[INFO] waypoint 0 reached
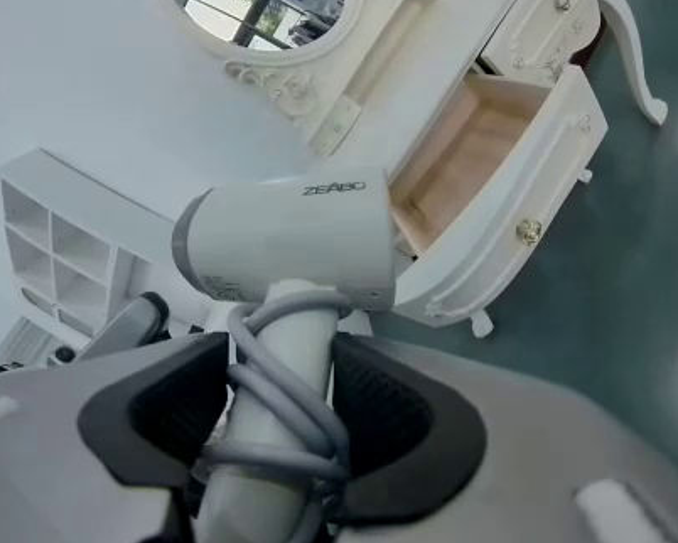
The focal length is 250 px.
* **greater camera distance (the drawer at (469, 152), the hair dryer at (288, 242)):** The drawer.
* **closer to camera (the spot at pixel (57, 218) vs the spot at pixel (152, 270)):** The spot at pixel (57, 218).
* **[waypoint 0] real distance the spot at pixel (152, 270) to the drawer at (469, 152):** 132.1 centimeters.
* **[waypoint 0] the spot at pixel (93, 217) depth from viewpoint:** 65.6 centimeters.
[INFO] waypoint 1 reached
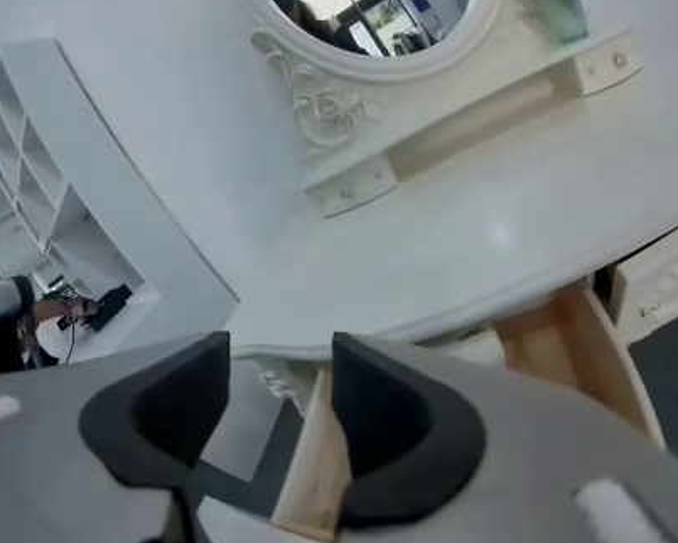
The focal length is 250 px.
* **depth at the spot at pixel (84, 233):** 90.8 centimeters.
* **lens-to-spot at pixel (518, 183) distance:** 29.8 centimeters.
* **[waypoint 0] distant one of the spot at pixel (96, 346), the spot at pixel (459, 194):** The spot at pixel (459, 194).
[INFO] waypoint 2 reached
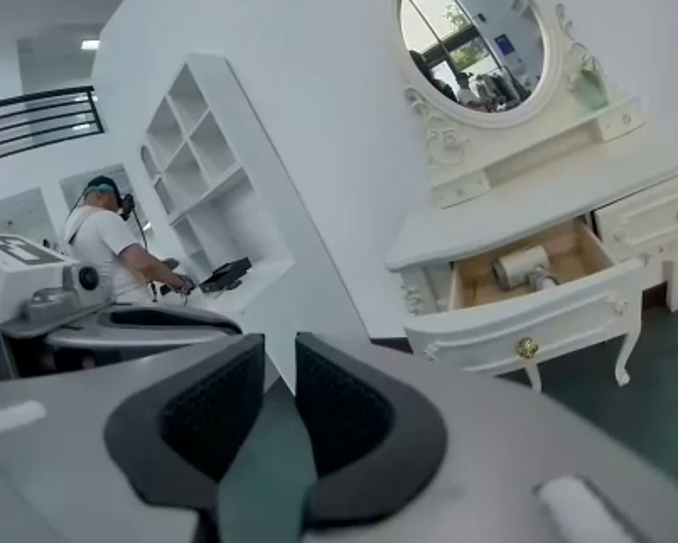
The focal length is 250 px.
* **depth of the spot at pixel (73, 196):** 163.8 centimeters.
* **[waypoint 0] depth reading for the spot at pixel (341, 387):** 10.9 centimeters.
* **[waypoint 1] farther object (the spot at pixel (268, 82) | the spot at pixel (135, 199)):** The spot at pixel (135, 199).
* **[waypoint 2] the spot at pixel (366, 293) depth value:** 140.1 centimeters.
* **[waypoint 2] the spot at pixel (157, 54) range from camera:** 105.0 centimeters.
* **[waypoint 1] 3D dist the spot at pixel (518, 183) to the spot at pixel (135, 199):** 103.6 centimeters.
